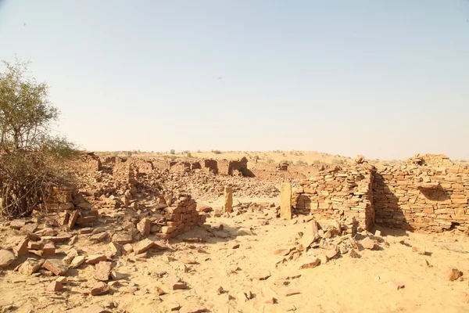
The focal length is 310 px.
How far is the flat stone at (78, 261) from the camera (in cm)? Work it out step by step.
Endpoints: (71, 267), (83, 255)
True size ≈ 36.5 cm
Size in pixels = sqrt((83 - 71)^2 + (267 - 255)^2) = 17 px
Depth = focal length * true size / size in pixels = 310 * 36.5 / 17 = 665.6 cm
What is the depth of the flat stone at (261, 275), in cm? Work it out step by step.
Endpoints: (253, 275), (270, 275)
True size ≈ 38.6 cm
Size in pixels = 270 - 253 = 17 px
Depth = focal length * true size / size in pixels = 310 * 38.6 / 17 = 703.9 cm
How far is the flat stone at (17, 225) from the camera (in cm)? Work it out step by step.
Endpoints: (9, 222), (24, 225)
True size ≈ 37.2 cm
Size in pixels = sqrt((24 - 9)^2 + (225 - 222)^2) = 15 px
Depth = focal length * true size / size in pixels = 310 * 37.2 / 15 = 768.8 cm
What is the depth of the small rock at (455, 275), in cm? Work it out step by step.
Endpoints: (447, 274), (462, 274)
True size ≈ 28.7 cm
Size in pixels = 462 - 447 = 15 px
Depth = focal length * true size / size in pixels = 310 * 28.7 / 15 = 593.1 cm
